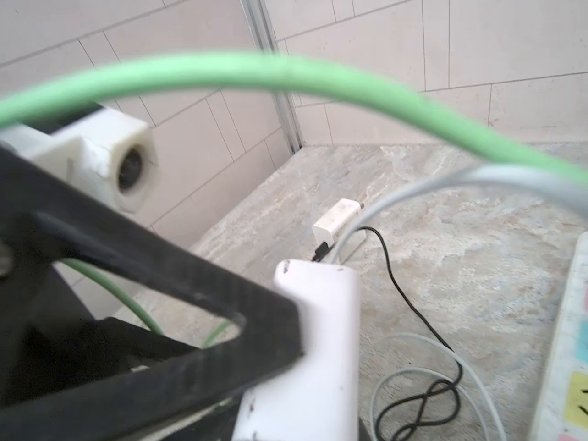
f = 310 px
Looking at the spot at pixel 239,439 and the spot at pixel 364,256, the one further back is the spot at pixel 364,256.
Looking at the spot at pixel 179,201 and the spot at pixel 485,383, the one further back is the spot at pixel 179,201.
Looking at the spot at pixel 584,58 and the spot at pixel 194,3, the one further back is the spot at pixel 194,3.
From the lens, the spot at pixel 337,51 is about 0.608 m away.
